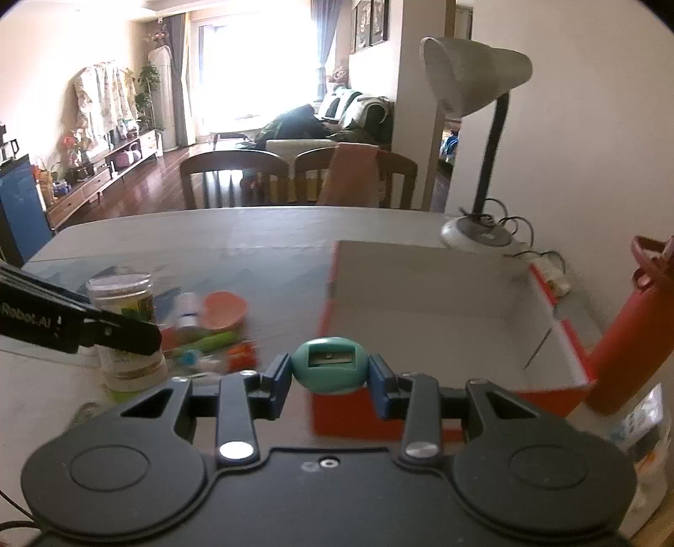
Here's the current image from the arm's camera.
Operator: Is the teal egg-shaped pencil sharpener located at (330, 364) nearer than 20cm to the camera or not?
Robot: Yes.
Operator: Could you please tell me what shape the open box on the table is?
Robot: Rectangular
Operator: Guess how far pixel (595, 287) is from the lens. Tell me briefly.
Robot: In camera coordinates, pixel (595, 287) has a depth of 46.3cm.
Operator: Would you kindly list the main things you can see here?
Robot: I can see a gripper holding a small teal object, an open red and white box, a desk lamp, a red bottle, a clear jar, a table, and wooden chairs.
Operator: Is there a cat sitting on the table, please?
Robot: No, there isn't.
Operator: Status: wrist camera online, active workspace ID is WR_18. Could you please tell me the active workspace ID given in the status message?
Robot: WR_18
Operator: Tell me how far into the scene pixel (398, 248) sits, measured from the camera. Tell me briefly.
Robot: The distance from the camera to pixel (398, 248) is 37.2cm.
